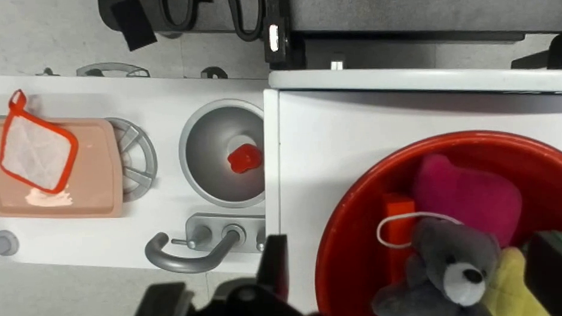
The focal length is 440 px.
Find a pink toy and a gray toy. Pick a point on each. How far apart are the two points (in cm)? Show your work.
Pink toy: pixel (465, 193), depth ~ 23.0 cm
Gray toy: pixel (430, 301), depth ~ 21.1 cm
Offset in the image plane ~ 5.7 cm
Depth offset = 23.0 - 21.1 = 1.9 cm
Total distance = sqrt(offset in the image plane**2 + depth offset**2) = sqrt(5.7**2 + 1.9**2) = 6.0 cm
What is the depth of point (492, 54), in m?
0.80
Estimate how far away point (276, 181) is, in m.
0.27
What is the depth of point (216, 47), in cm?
103.8
